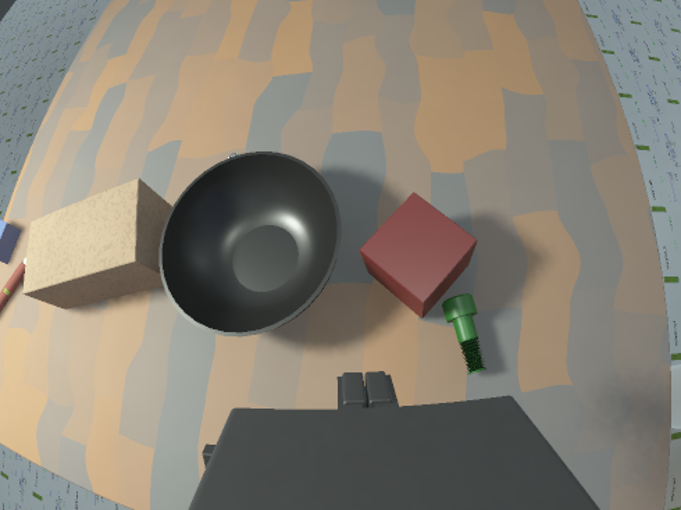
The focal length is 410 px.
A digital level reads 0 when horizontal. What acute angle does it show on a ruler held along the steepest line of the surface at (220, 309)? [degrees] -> 51
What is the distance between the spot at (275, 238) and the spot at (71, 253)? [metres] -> 0.195
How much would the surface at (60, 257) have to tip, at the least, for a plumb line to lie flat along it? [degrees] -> 90
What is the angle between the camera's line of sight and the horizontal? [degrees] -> 68
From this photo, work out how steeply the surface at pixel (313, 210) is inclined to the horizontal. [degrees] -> 51
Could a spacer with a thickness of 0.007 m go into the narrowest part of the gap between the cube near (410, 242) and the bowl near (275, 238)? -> Yes.
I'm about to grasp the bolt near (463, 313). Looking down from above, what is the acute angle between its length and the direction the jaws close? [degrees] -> 80
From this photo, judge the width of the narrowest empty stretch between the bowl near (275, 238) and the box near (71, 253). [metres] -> 0.016
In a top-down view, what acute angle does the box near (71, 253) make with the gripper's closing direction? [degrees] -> 10
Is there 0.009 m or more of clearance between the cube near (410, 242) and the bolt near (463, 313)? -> No.
